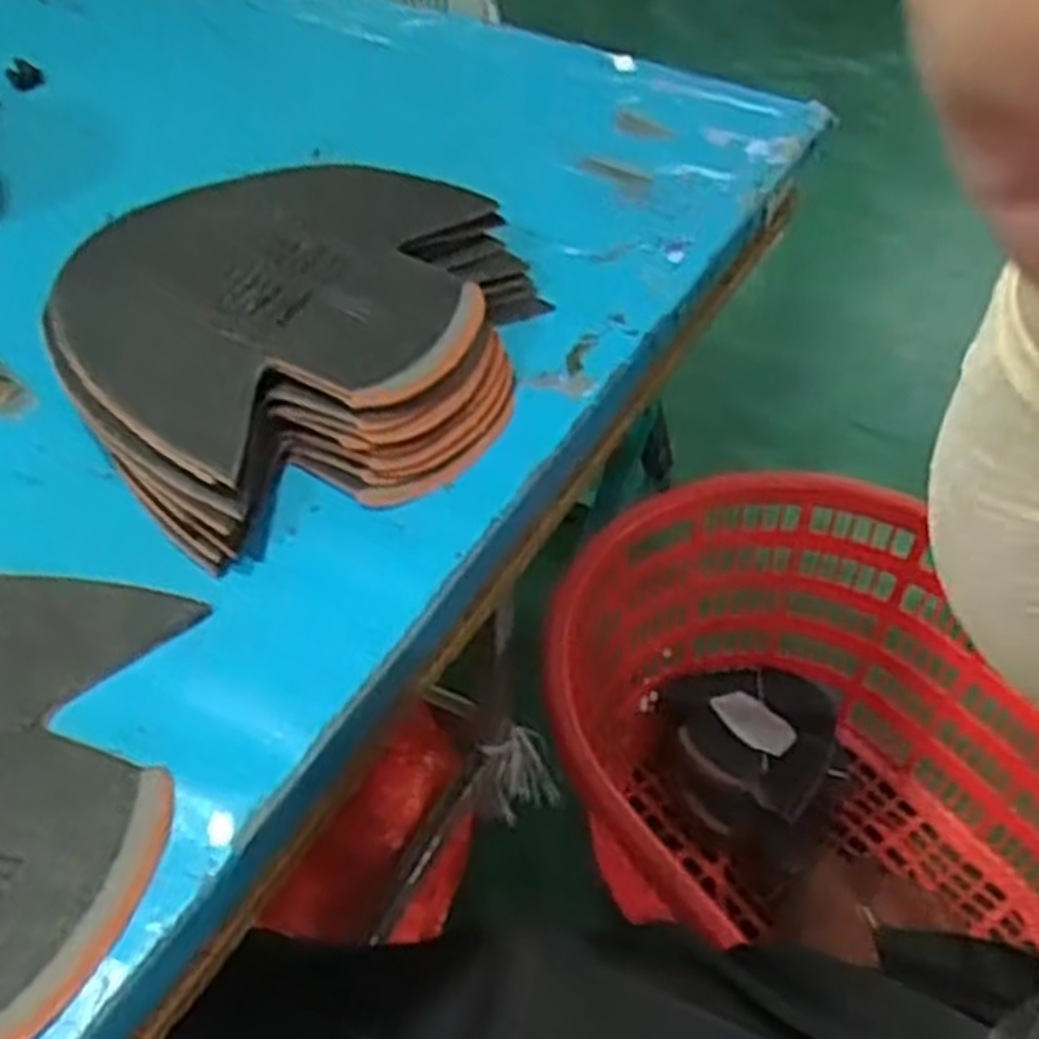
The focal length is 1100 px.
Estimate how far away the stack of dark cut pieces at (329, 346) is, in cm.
45.6
